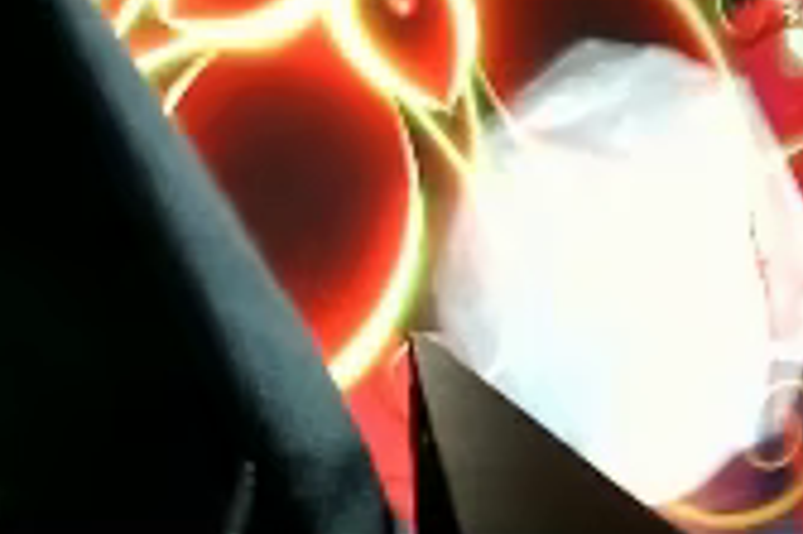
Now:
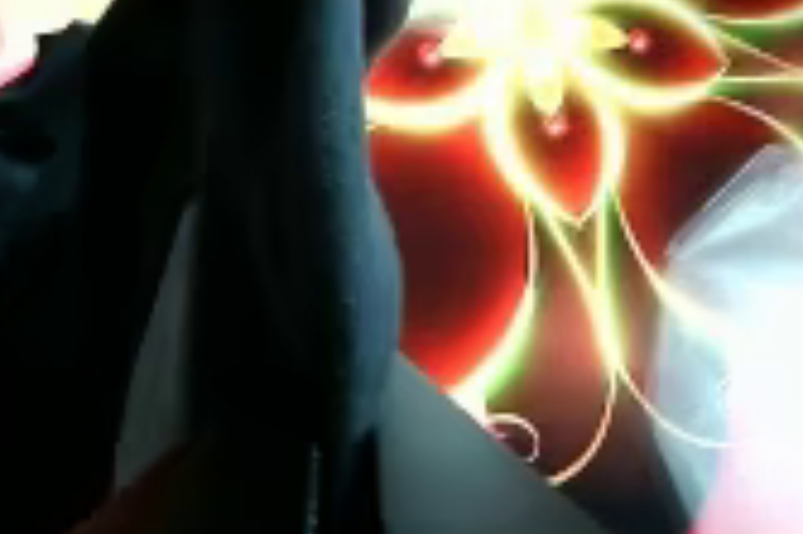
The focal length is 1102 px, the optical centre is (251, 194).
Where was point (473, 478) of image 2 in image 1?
on the gripper
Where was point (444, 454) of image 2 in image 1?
on the gripper
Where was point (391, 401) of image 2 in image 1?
on the gripper
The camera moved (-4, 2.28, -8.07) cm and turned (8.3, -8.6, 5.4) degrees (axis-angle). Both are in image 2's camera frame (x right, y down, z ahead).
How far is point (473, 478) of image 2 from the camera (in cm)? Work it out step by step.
In image 1: it moves with the camera, so can't triangulate
Depth by eye ≈ 11.6 cm
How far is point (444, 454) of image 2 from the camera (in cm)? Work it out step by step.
In image 1: it moves with the camera, so can't triangulate
Depth by eye ≈ 12.1 cm
